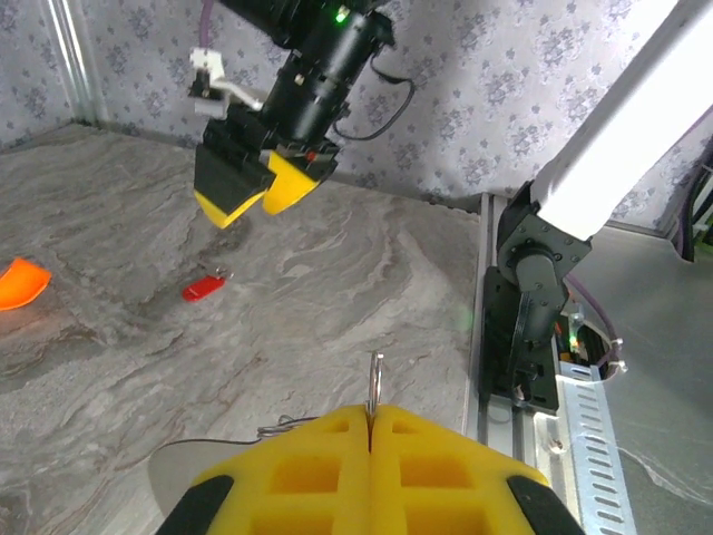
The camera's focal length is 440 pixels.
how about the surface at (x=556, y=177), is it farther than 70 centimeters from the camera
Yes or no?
no
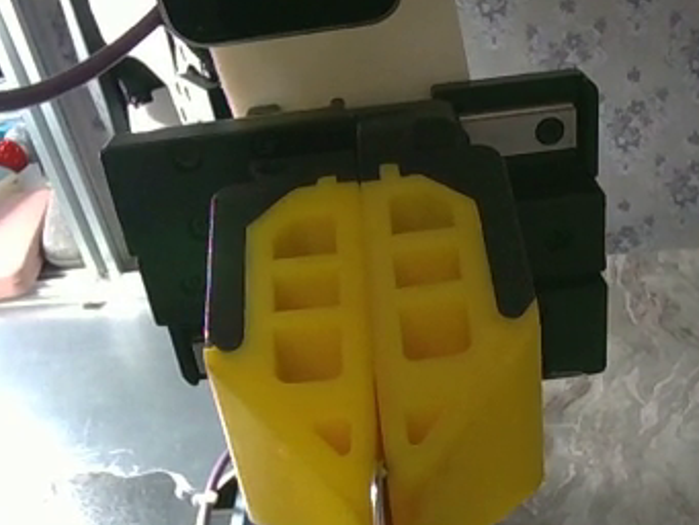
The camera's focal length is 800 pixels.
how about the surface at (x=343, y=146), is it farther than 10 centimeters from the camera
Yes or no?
yes
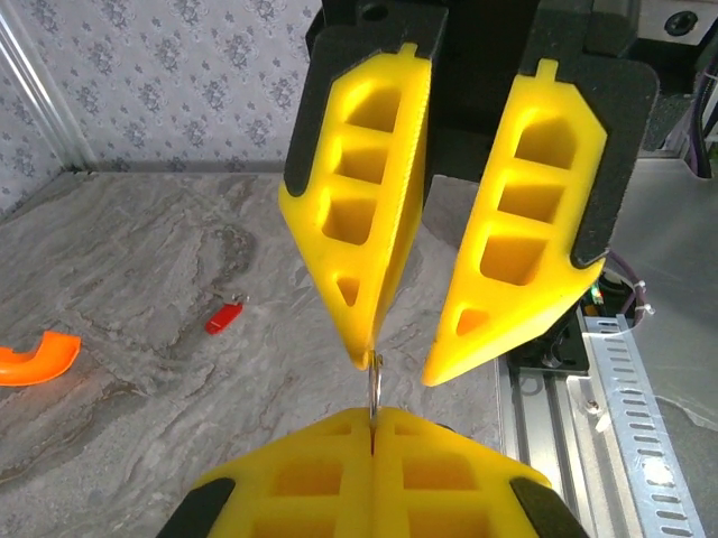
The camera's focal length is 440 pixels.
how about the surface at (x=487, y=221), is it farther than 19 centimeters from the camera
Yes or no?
no
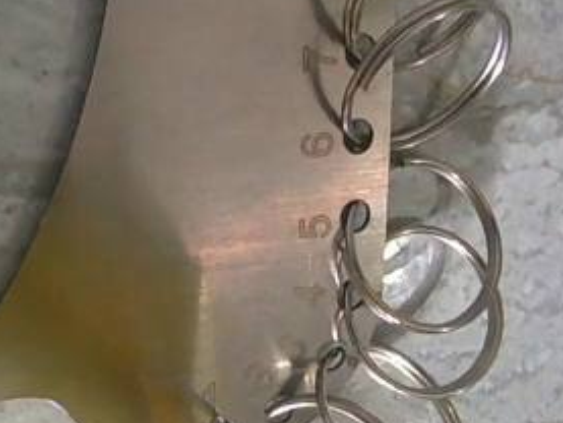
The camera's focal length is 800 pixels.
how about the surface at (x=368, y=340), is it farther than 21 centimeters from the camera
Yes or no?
no
